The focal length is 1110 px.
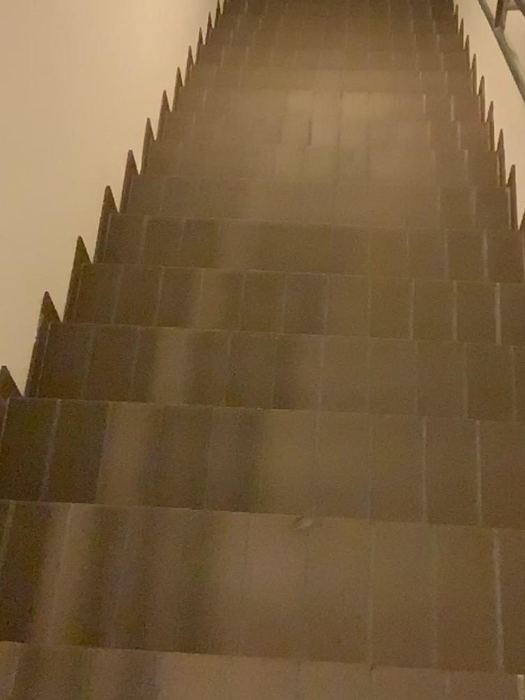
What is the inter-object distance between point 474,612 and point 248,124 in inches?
99.1

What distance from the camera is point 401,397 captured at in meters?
2.41

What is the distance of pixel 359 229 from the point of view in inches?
126

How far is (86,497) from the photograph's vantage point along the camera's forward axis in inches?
83.3

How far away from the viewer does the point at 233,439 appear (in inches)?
88.1

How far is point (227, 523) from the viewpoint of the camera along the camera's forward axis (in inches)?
76.6

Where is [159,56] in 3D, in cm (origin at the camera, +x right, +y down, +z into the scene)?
(-38, -107, 400)

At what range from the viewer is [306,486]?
215cm

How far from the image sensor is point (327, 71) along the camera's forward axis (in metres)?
4.60

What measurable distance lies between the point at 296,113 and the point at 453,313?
161cm

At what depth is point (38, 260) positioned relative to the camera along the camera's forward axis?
2.55 meters

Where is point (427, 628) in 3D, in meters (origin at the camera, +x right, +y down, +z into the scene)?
(0.27, 0.46, 1.85)

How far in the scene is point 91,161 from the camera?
9.93ft

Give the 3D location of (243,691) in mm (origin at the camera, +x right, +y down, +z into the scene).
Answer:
(-26, 488, 1631)
